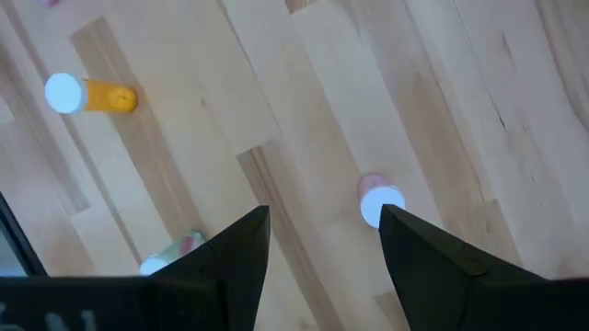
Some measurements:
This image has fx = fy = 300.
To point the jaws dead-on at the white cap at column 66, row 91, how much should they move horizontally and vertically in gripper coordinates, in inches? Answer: In the gripper's frame, pointing the fingers straight at the white cap at column 66, row 91 calls for a shift of 6.4 in left and 1.4 in up.
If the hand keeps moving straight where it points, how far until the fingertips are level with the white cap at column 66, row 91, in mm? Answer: To be level with the white cap at column 66, row 91, the gripper must still advance 104 mm.
